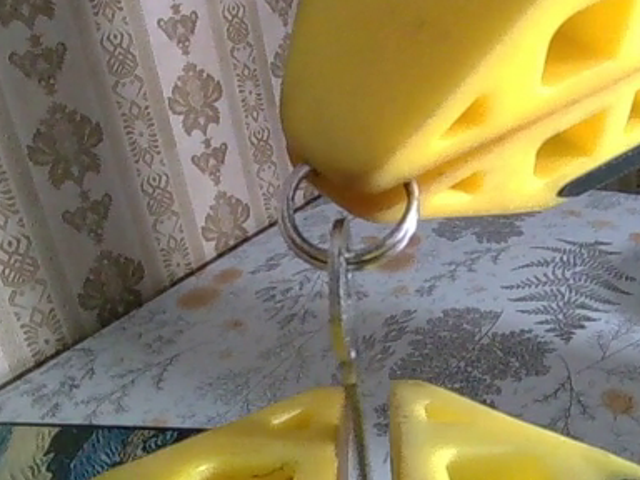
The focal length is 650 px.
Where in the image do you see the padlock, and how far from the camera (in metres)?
[370, 189], 0.068 metres

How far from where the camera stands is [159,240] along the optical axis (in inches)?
25.09

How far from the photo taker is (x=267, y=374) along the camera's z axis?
0.486 m

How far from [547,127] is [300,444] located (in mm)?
46

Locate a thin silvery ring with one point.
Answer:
[350,232]

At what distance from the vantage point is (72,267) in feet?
1.882

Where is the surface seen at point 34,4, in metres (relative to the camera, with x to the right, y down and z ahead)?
(-0.227, -0.187, 0.509)

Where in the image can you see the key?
(347, 345)

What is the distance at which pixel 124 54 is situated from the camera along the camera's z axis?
1.889 feet

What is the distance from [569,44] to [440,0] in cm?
1.9

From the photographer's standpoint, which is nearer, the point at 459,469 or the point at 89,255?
the point at 459,469

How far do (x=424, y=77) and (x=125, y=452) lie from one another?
0.286 m

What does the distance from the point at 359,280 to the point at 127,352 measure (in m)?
0.203

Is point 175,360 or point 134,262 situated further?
point 134,262

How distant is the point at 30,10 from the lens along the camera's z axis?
20.01 inches

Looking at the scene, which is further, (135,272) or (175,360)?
(135,272)

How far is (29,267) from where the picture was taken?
0.544m

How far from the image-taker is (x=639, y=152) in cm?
8.9

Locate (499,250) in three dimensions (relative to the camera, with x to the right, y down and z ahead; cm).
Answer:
(16.5, 1.0, 59.2)

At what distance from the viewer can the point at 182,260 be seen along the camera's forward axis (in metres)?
0.662
